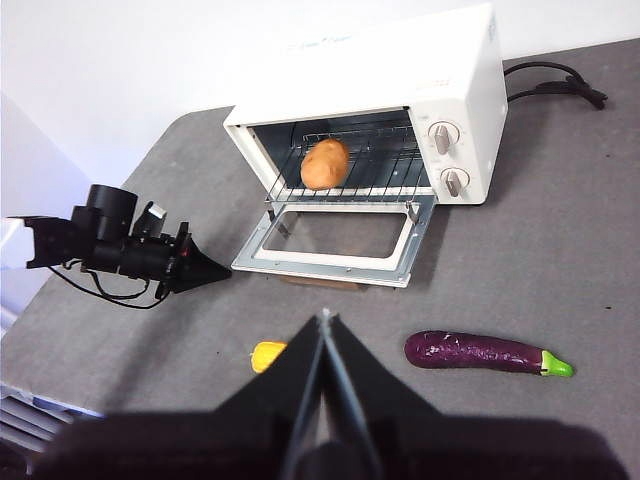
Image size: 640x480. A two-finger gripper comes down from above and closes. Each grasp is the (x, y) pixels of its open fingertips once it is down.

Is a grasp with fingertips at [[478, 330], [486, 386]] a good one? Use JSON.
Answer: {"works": true}

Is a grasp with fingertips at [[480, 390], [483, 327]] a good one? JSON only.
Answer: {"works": true}

